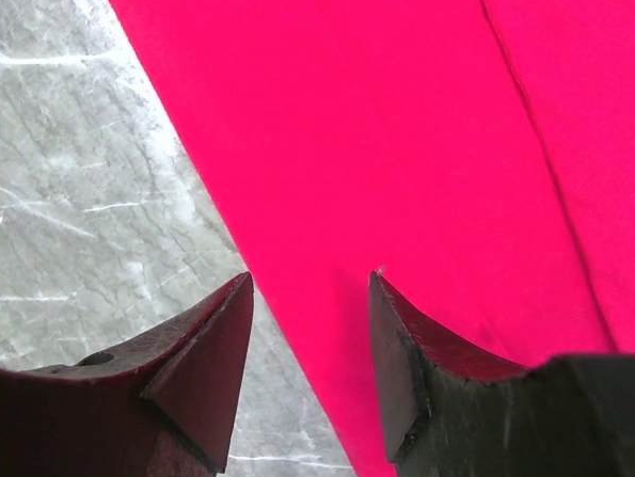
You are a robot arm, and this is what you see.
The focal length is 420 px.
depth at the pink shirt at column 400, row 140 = 8.2 inches
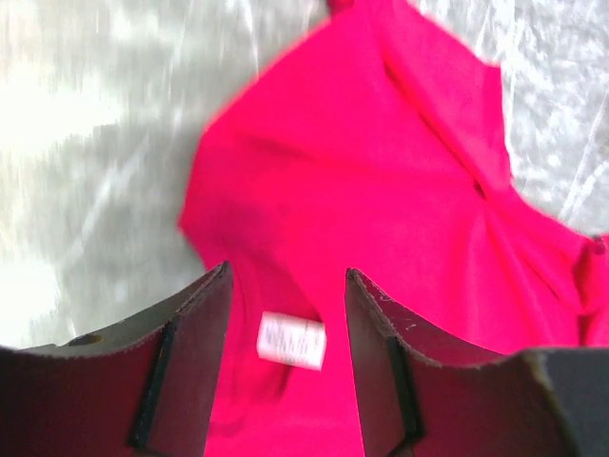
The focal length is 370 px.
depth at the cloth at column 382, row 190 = 10.3 inches
